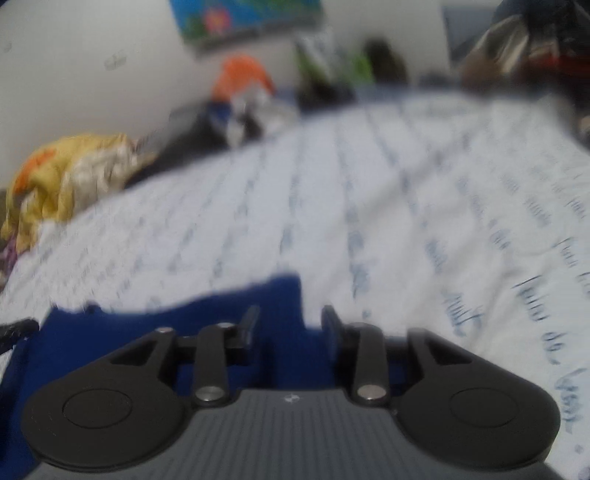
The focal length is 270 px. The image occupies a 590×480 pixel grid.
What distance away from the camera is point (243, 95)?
2.092ft

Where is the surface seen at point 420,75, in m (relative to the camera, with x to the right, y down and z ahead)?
(1.125, -1.521, 1.875)

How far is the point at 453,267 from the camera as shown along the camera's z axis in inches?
7.26

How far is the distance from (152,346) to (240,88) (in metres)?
1.39

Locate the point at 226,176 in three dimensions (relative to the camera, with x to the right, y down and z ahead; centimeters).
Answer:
(-11.2, -12.5, 45.1)

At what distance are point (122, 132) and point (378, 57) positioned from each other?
7.308 feet

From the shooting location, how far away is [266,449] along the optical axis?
0.132 feet

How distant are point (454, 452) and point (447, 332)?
135 millimetres

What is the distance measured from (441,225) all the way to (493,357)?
5.12 inches

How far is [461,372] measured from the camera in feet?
0.19

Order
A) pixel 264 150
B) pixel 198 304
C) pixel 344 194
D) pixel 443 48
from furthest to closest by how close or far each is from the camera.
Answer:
pixel 443 48
pixel 264 150
pixel 344 194
pixel 198 304

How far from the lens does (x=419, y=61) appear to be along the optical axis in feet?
5.86

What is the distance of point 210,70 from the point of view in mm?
1721

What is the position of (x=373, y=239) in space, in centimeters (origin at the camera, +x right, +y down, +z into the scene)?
(7.1, -0.9, 23.3)

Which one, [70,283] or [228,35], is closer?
[70,283]

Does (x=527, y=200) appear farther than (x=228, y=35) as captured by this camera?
No

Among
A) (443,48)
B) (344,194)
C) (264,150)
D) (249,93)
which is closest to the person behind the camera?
(344,194)

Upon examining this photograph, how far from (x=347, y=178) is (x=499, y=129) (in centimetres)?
30.0

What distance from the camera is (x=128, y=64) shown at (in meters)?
1.42

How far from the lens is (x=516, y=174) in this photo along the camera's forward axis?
24.3 centimetres

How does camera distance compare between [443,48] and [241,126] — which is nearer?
[241,126]

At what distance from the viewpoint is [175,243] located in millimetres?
327

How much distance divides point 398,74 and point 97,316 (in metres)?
2.64
